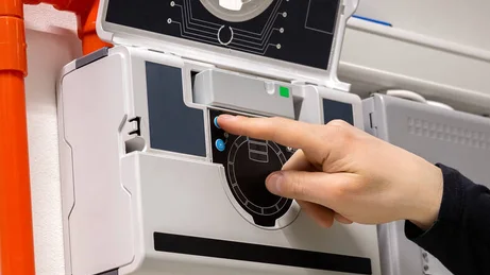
How much does the black slot measure along its longest side? Answer in metres. Just the number. -> 0.17
How long do you think the black circular dial is? Answer in metres. Just the number. -> 0.09
need distance the black slot at (x=262, y=254) to the white plastic housing at (x=180, y=200)
Answer in metres. Just the number. -> 0.09
